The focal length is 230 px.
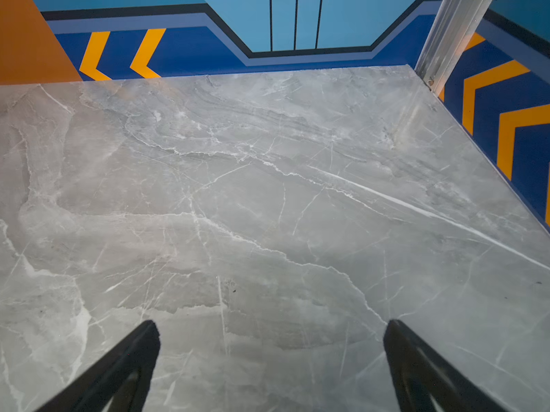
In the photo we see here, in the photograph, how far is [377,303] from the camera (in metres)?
0.174

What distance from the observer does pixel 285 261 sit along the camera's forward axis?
0.628 ft

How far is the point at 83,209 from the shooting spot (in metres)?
0.220

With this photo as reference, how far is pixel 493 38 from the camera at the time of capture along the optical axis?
0.990 ft

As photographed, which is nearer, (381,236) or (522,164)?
(381,236)

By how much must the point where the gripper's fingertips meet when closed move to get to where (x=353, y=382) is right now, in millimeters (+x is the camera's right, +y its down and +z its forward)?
(52, 56, 53)

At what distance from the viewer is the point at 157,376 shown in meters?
0.150

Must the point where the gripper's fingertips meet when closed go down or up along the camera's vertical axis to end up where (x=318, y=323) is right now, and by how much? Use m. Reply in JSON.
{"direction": "down", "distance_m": 0.030}

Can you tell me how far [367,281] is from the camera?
18.2 cm

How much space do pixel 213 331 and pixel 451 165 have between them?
10.79 inches

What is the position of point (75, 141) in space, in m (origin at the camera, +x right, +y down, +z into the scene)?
(-0.243, -0.073, 0.275)

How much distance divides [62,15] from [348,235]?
47.2 centimetres

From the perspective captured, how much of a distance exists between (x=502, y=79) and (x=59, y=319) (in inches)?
20.34

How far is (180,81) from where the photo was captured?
349mm

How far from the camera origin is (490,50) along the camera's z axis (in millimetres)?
307

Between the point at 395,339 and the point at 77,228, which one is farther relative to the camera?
the point at 77,228

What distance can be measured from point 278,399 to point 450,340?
12.0cm

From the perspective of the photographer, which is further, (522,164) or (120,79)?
(120,79)

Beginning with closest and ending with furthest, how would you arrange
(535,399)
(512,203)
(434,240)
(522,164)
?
(535,399)
(434,240)
(512,203)
(522,164)

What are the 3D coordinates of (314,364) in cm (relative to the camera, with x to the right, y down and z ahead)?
(2.6, 9.6, 15.3)

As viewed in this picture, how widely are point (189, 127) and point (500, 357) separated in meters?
0.340

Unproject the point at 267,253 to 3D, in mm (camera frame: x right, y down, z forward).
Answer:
(-6, 37, 195)

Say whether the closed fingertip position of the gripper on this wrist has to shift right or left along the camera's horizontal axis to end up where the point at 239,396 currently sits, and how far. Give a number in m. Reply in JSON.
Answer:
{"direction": "left", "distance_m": 0.019}

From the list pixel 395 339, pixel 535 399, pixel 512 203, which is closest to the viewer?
pixel 395 339

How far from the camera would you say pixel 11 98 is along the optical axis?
32.9cm

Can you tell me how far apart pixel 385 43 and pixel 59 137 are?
19.17 inches

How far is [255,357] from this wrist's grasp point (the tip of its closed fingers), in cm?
7.6
